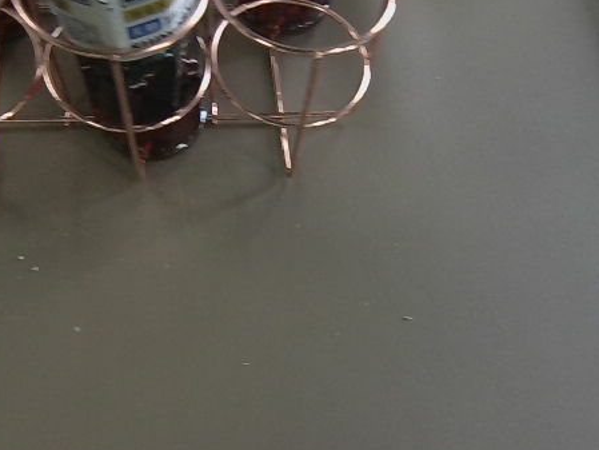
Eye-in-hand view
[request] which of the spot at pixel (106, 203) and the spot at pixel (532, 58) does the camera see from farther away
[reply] spot at pixel (532, 58)
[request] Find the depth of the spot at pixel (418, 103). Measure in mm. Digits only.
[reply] 414
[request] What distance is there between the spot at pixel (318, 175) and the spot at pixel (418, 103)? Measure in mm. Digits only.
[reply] 89
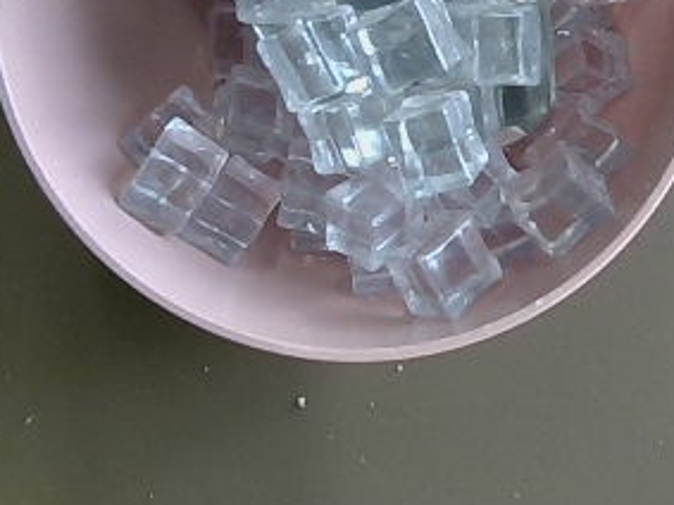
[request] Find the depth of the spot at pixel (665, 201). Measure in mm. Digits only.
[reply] 381
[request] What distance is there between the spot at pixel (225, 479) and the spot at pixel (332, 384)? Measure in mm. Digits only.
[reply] 52
